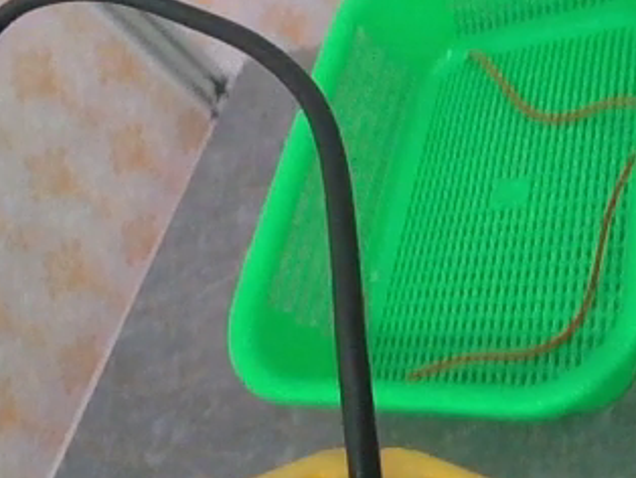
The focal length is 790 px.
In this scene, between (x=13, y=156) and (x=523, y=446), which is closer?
(x=523, y=446)

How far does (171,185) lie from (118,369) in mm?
246

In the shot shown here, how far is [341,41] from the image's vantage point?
1.982 ft

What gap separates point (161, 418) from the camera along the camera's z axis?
2.129 feet

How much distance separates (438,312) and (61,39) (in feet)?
1.588

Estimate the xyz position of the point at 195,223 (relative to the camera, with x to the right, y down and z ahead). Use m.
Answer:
(-0.114, -0.015, 0.759)

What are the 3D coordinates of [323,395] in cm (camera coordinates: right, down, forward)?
(0.3, 8.4, 43.4)

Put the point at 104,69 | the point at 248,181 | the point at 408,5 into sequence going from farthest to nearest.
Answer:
the point at 104,69
the point at 248,181
the point at 408,5

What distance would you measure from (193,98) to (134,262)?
199 millimetres

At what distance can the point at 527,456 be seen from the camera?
451mm

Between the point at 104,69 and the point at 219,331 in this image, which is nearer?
the point at 219,331

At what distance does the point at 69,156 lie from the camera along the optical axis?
0.794 meters

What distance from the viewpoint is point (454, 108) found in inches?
24.52

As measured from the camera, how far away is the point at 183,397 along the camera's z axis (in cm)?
64.5

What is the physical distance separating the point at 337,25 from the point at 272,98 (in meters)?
0.191

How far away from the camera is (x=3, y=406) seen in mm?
743

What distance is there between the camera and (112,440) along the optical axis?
671 millimetres
